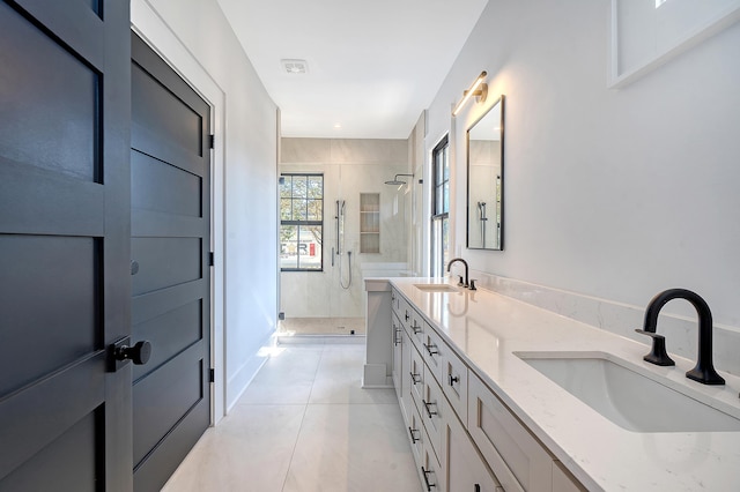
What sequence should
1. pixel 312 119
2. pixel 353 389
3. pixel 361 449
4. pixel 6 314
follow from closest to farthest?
pixel 6 314
pixel 361 449
pixel 353 389
pixel 312 119

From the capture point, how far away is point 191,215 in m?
1.88

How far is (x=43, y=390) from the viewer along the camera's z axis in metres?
0.58

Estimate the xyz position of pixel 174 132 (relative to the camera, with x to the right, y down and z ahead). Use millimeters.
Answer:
(-1003, -583, 1692)

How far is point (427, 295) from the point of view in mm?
1979

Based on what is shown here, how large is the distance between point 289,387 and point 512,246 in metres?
2.08

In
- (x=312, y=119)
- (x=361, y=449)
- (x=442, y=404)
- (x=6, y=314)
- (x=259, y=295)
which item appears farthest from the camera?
(x=312, y=119)

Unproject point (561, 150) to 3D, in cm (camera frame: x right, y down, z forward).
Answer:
(82, -41, 141)

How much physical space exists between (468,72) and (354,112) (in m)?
1.74

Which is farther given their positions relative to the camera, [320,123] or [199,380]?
[320,123]

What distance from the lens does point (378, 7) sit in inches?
86.0

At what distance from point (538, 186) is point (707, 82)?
31.0 inches

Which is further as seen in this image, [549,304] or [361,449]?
[361,449]

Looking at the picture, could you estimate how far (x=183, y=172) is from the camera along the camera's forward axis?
179cm

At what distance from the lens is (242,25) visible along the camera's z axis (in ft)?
7.77

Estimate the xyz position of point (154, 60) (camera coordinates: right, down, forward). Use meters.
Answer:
(-0.98, -0.84, 1.50)

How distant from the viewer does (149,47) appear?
1.46 m

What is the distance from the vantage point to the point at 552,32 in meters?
1.47

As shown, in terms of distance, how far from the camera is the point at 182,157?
176 cm

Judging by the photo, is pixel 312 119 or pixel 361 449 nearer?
pixel 361 449

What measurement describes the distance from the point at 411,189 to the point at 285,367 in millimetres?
2872

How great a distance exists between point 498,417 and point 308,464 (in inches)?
56.9

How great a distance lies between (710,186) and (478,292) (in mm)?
1328
